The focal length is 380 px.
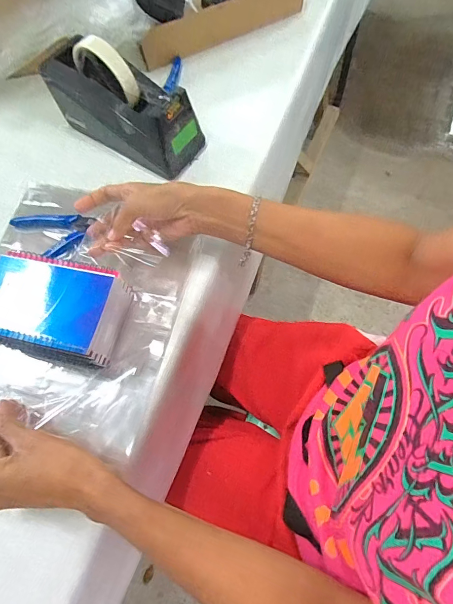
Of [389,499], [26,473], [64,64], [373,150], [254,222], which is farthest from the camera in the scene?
[373,150]

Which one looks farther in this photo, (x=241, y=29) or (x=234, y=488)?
(x=241, y=29)

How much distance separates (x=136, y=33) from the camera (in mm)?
506

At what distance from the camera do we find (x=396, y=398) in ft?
0.87

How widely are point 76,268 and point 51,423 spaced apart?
15.6 centimetres

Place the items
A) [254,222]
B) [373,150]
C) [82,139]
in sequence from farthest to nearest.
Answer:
[373,150] → [82,139] → [254,222]

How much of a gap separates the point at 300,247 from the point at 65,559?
363 millimetres

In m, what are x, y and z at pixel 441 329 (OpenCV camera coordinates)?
(0.143, 0.018, 0.252)

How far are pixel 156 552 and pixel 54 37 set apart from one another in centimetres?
60.8

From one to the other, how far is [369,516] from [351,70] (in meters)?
1.70

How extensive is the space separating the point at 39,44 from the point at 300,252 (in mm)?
456

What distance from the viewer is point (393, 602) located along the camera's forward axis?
8.36 inches

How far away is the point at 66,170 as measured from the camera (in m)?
0.52

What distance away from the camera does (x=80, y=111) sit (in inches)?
19.03

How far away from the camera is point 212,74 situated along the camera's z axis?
574 mm

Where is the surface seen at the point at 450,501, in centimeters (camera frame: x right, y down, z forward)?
(11.3, 10.1, 19.1)

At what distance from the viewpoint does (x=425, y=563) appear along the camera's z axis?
0.19m

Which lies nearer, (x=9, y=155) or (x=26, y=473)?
(x=26, y=473)

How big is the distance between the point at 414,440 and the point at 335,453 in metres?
0.14

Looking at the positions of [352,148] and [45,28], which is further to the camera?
[352,148]

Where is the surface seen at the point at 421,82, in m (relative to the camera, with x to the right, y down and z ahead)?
(0.765, -0.860, 1.482)

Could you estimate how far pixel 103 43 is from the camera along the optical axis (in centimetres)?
42.1

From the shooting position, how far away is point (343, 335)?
0.56 meters
